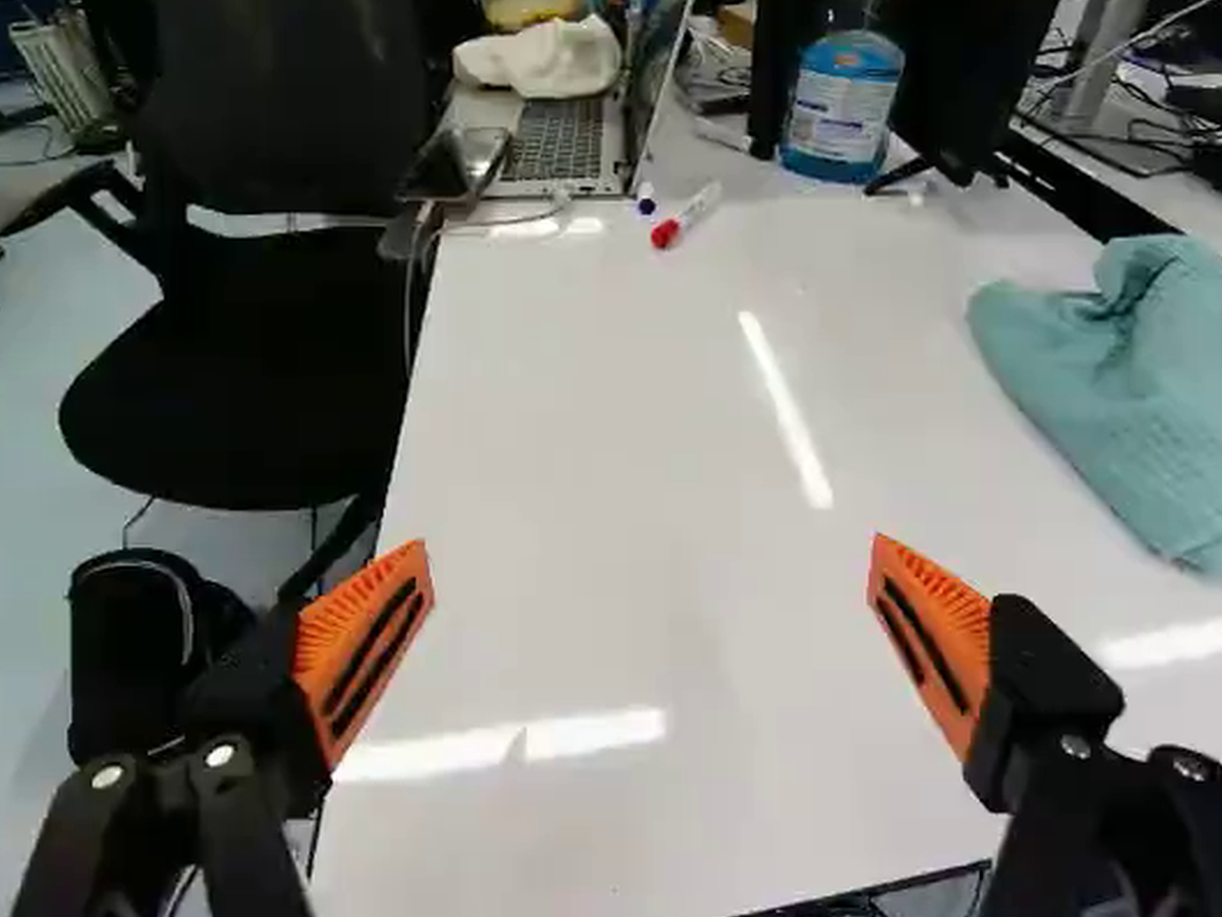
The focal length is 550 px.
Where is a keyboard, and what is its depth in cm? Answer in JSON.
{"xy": [560, 135], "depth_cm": 64.7}
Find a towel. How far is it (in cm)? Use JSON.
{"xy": [1144, 377], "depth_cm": 32.3}
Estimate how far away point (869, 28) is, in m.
0.521
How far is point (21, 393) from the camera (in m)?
1.499
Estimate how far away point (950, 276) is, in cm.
46.4
